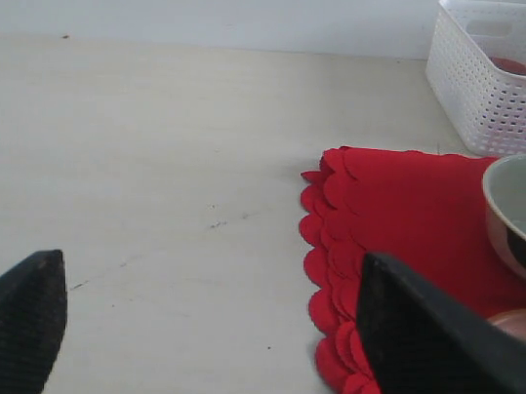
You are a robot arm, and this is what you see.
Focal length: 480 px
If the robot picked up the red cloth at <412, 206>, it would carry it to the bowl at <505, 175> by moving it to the right in the frame.
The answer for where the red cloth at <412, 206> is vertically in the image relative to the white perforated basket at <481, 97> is down.
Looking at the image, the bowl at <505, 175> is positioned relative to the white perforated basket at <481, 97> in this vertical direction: down.
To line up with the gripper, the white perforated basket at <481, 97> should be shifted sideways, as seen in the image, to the left.
